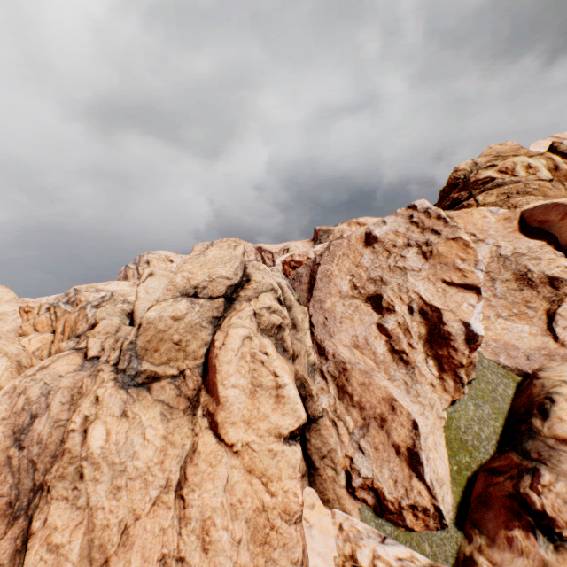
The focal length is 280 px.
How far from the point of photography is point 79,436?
20.7 ft

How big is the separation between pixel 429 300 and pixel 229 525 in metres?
6.86

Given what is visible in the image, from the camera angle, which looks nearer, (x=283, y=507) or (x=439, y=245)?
(x=283, y=507)

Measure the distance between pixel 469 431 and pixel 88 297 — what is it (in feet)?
219

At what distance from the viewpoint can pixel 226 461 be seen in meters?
5.67

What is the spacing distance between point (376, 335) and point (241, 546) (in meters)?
5.58

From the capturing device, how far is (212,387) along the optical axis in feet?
22.1

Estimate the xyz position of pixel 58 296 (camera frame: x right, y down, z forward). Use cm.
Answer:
(-5080, 289, 6388)

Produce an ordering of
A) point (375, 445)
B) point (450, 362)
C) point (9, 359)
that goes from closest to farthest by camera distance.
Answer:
1. point (375, 445)
2. point (450, 362)
3. point (9, 359)

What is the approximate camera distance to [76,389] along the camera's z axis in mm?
7621

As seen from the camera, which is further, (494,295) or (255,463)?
(494,295)

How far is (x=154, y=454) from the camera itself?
6129 millimetres

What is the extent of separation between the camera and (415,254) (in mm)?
8742

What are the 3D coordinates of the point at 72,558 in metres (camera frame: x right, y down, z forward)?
(-4.01, 5.22, 5.38)

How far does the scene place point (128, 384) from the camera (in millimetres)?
7582

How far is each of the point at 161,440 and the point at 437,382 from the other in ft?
22.3

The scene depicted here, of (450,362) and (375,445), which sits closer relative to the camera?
(375,445)

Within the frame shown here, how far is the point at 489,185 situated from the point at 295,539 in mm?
15445

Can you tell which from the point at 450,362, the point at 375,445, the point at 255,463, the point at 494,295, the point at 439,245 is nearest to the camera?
the point at 255,463

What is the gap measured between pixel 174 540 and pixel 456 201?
1640 cm

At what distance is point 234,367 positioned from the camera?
652 centimetres

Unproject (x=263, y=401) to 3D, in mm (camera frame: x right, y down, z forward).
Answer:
(-422, 2501, 5996)

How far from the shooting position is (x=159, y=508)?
555cm
